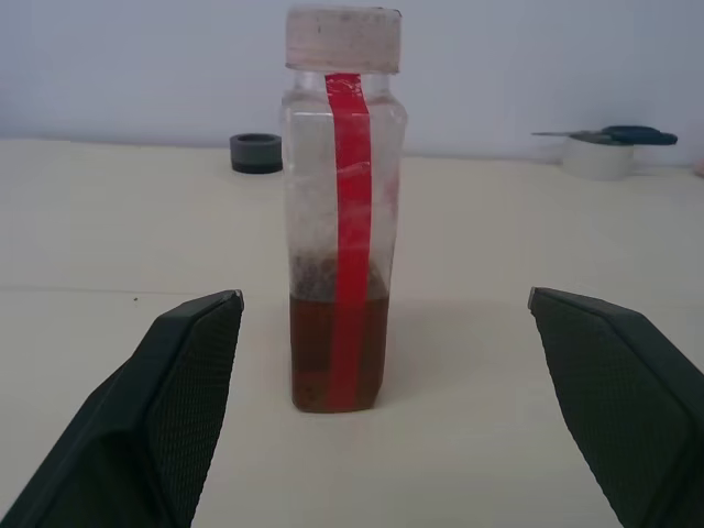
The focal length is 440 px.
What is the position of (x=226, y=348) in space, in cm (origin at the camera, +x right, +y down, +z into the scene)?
(-2.6, 1.7, 8.8)

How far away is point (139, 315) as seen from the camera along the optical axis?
0.253 m

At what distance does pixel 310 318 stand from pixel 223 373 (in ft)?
0.285

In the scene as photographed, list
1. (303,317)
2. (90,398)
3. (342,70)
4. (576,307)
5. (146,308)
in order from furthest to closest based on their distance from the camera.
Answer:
(146,308)
(303,317)
(342,70)
(576,307)
(90,398)

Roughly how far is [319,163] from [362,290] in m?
0.052

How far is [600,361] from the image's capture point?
7.6 cm

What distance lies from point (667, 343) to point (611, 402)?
13mm

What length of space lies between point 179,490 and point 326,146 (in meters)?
0.108

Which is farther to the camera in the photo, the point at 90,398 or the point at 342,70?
the point at 342,70

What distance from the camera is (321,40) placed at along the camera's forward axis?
13.4cm

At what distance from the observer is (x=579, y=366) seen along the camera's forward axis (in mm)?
82

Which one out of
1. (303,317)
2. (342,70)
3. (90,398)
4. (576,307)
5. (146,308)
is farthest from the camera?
(146,308)

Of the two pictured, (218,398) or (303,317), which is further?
(303,317)

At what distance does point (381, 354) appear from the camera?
18.9 cm

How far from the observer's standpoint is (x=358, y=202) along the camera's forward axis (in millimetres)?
151

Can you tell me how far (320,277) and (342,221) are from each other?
24 mm

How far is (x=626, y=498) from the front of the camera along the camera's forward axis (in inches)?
2.68

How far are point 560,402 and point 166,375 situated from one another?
0.076 m

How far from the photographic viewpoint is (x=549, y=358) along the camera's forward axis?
94 mm

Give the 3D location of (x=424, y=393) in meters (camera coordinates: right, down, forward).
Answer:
(0.034, 0.062, 0.209)

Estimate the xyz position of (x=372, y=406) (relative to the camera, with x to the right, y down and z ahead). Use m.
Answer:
(0.009, 0.065, 0.200)

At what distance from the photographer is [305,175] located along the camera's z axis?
14.7 centimetres

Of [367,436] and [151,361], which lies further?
[367,436]
